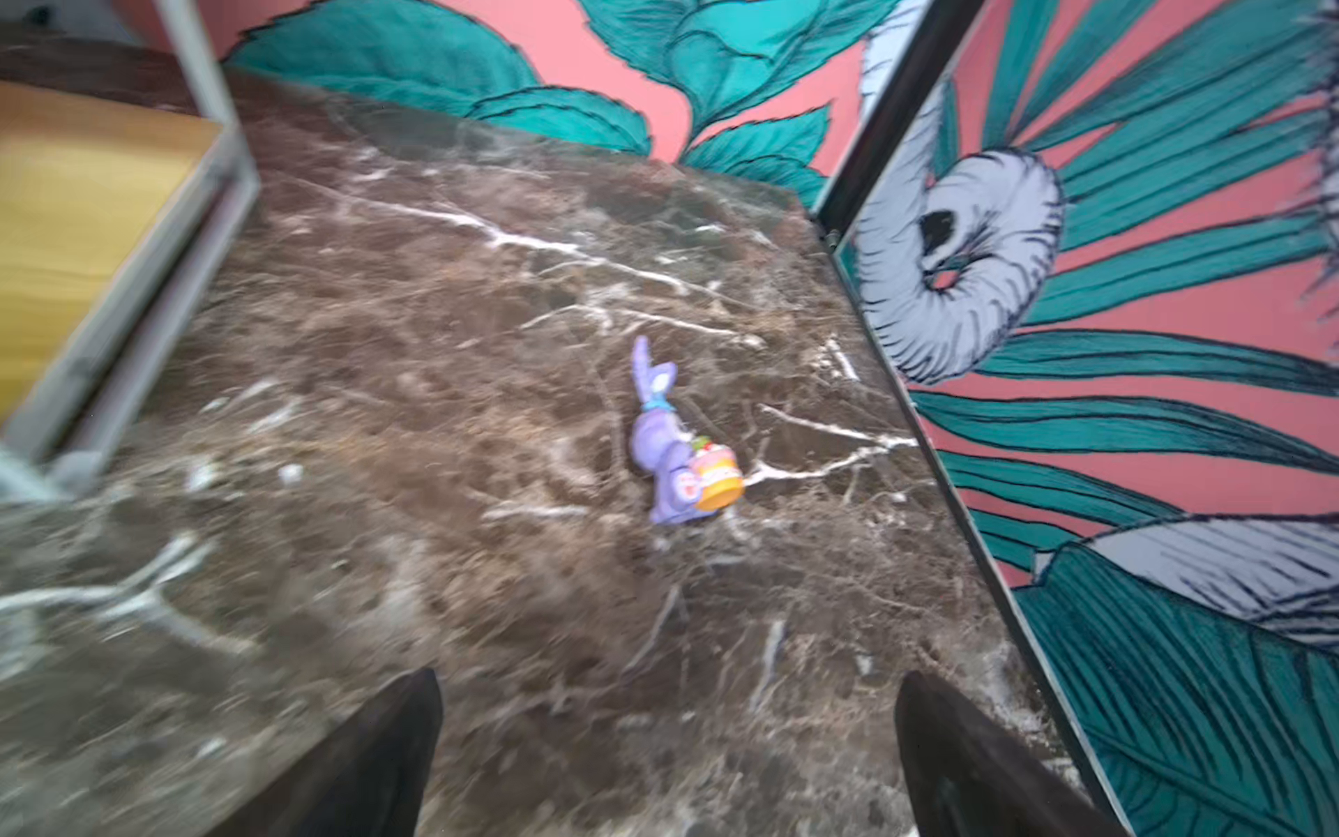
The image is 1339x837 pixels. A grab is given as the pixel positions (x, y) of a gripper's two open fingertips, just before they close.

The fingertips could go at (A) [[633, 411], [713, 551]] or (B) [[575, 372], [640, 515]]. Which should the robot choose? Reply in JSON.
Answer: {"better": "A", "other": "finger_hits_object"}

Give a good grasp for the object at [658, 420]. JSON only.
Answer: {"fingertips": [[621, 418], [720, 548]]}

